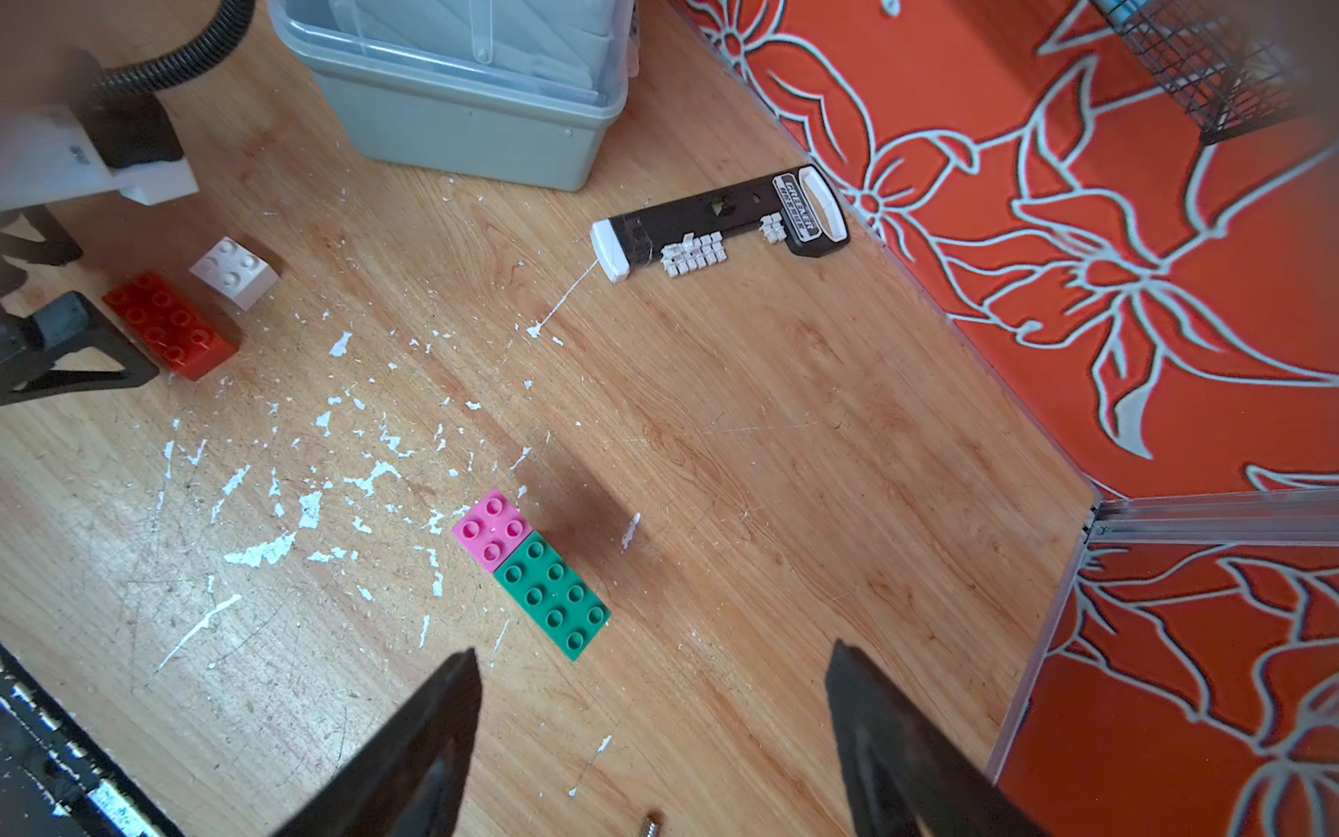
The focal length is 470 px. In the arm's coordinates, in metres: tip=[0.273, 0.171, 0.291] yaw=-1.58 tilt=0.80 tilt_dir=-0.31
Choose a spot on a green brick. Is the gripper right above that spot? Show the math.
Green brick: at (554, 594)
Going straight down, the gripper lands at: (562, 600)
Offset right in the image ≈ -0.004 m
Offset up in the image ≈ 0.003 m
Image right, in the arm's axes = (cos(yaw), sin(yaw)) = (cos(-1.58), sin(-1.58)) = (-0.009, -1.000)
Image up, in the arm's axes = (-sin(yaw), cos(yaw)) = (1.000, -0.009)
Move = offset right · image right + offset up · image up = -0.004 · (-0.009, -1.000) + 0.003 · (1.000, -0.009) = (0.003, 0.004) m
Goal = tip + move = (0.273, 0.171) + (0.003, 0.004) = (0.276, 0.175) m
Distance to move = √(0.003² + 0.004²) = 0.005 m
Lined up (within 0.02 m)? 0.005 < 0.02, so yes
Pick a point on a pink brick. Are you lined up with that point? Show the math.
Pink brick: at (493, 525)
Going straight down, the gripper lands at: (562, 600)
Offset right in the image ≈ -0.040 m
Offset up in the image ≈ 0.037 m
Image right, in the arm's axes = (cos(yaw), sin(yaw)) = (cos(-1.58), sin(-1.58)) = (-0.009, -1.000)
Image up, in the arm's axes = (-sin(yaw), cos(yaw)) = (1.000, -0.009)
Move = offset right · image right + offset up · image up = -0.040 · (-0.009, -1.000) + 0.037 · (1.000, -0.009) = (0.037, 0.040) m
Goal = tip + move = (0.273, 0.171) + (0.037, 0.040) = (0.310, 0.211) m
Distance to move = √(0.037² + 0.040²) = 0.054 m
Lined up (within 0.02 m)? 0.054 ≥ 0.02, so no
